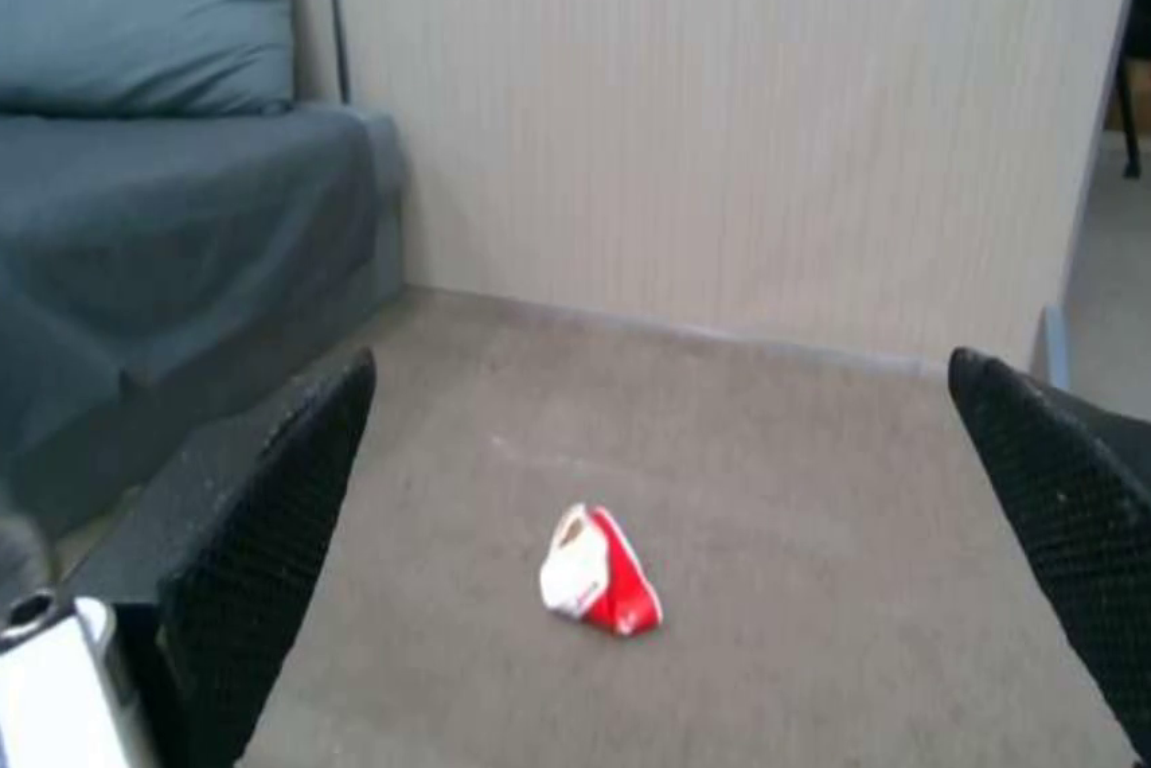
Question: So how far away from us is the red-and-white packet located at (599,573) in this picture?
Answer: approx. 71.4 cm

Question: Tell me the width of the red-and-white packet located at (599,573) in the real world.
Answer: approx. 12.6 cm

